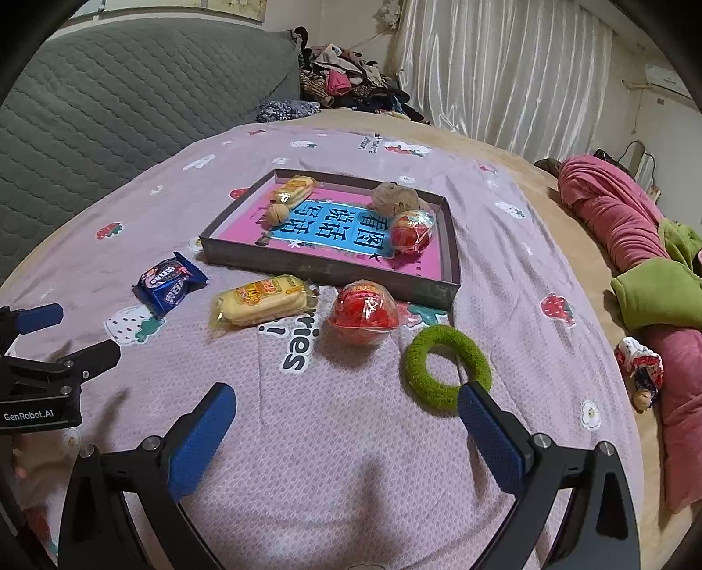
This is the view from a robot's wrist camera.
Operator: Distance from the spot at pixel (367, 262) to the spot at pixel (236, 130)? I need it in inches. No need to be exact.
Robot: Around 31 in.
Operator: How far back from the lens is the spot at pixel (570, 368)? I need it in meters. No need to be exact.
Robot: Around 0.22 m.
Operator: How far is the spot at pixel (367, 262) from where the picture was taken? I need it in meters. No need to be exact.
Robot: Around 0.31 m.
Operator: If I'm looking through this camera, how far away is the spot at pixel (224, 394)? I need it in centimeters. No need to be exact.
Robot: Around 10 cm.
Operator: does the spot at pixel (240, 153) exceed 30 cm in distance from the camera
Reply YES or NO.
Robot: YES.
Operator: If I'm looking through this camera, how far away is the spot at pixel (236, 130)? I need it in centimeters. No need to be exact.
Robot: Around 72 cm.
